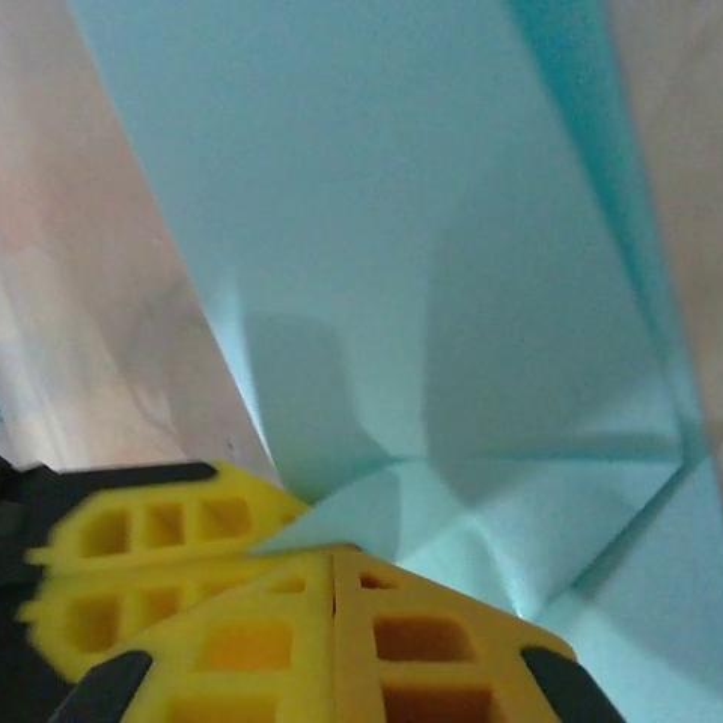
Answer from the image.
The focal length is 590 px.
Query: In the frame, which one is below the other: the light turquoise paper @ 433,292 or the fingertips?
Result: The fingertips appear below the light turquoise paper @ 433,292 in the frame.
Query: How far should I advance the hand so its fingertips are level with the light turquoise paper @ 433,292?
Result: 19mm or so.
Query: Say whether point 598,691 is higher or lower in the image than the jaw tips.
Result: In the image, point 598,691 appears lower than the jaw tips.
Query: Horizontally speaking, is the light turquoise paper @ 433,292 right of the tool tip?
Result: yes
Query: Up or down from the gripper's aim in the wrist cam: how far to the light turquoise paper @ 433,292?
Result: Target offset 42mm up.
